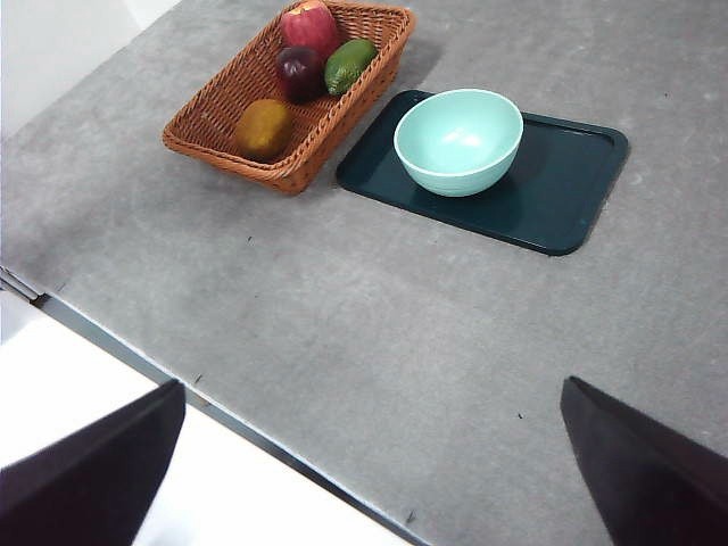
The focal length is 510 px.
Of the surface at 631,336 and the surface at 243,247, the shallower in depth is the surface at 631,336.
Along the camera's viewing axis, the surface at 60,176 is 67 centimetres out.
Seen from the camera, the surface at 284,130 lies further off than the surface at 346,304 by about 8 centimetres.
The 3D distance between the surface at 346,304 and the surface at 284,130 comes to 21 centimetres.
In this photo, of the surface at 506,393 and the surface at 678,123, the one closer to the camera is the surface at 506,393.
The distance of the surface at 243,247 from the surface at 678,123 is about 45 centimetres.
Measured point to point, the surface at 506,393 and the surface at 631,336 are 11 centimetres apart.
